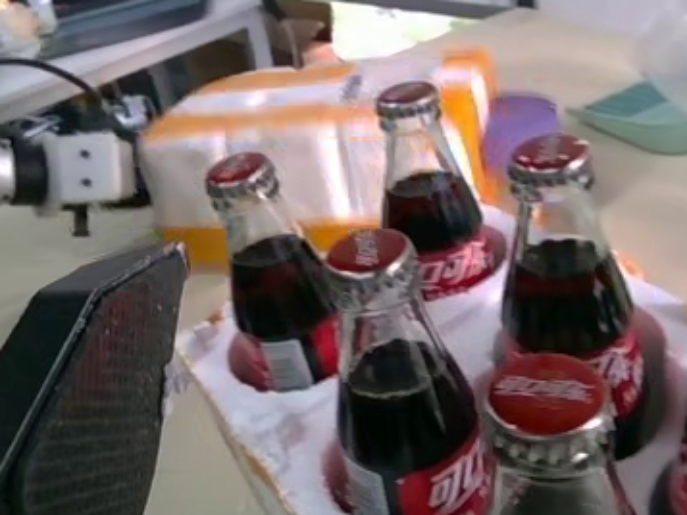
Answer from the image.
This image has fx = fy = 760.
From the camera's viewpoint, the closer of the spot at <337, 83> and the spot at <568, 483> is the spot at <568, 483>.
Of the spot at <152, 233> and the spot at <129, 452>, the one in front from the camera's view is the spot at <129, 452>.
From the lens, the spot at <97, 198> is about 543 millimetres away.
In this image, the depth of the spot at <534, 245> is roughly 265 millimetres.
The spot at <534, 245> and the spot at <152, 233> are 457 millimetres apart.
The distance from the camera to the spot at <495, 245> is 353 millimetres.
The distance from the spot at <495, 245> to the spot at <568, 483> is 197 millimetres.
